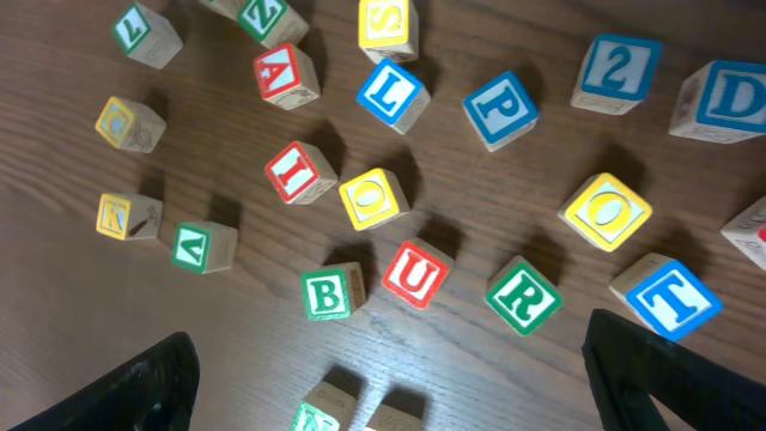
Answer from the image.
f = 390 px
If this image were mirrored left-to-right, would the red-framed cube at 421,265 then be to the left or right of the yellow-faced cube at 605,211?
right
Suppose the red-framed cube at 421,265 is dragged straight away from the yellow-faced cube at 605,211. Which way does it move in the camera's view, right or left?
left
